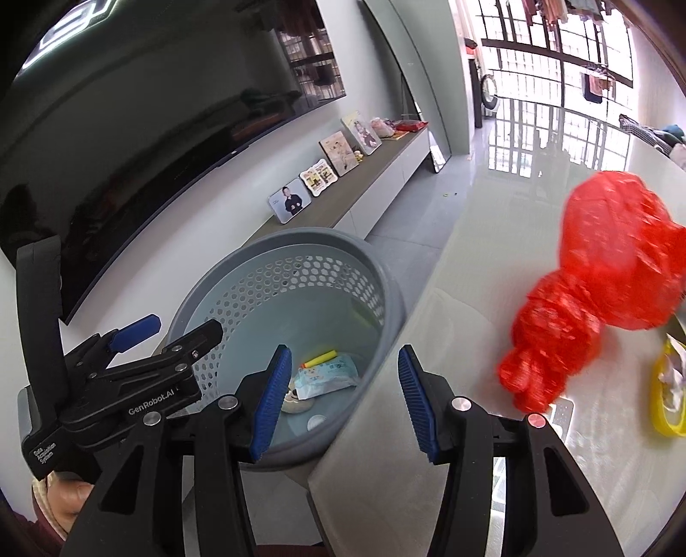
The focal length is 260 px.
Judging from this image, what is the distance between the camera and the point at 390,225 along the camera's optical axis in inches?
56.21

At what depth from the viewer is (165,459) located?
0.050m

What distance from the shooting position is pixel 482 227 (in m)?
0.209

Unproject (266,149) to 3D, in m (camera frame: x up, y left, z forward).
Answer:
(0.551, 0.302, 0.881)

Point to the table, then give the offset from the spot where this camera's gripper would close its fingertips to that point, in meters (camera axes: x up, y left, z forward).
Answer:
(428,492), offset (-0.066, -0.042, -0.029)

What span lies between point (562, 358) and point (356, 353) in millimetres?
350

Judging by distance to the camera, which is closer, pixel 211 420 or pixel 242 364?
pixel 211 420

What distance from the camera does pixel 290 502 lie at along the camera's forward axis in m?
0.619

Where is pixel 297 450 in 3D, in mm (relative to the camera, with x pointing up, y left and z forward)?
(-105, 31, 150)

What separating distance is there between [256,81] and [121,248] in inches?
27.21

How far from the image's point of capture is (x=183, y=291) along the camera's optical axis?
773 mm

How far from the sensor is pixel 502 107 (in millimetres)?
487

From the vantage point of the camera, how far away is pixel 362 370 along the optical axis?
41.8 centimetres

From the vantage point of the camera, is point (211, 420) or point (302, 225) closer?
point (211, 420)

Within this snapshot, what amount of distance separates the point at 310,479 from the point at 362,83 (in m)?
1.746

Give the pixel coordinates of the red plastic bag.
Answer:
[600,291]

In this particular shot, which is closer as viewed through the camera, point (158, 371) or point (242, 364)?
point (158, 371)

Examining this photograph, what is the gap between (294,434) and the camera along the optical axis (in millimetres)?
388

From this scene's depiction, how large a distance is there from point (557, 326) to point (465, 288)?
8.3 cm
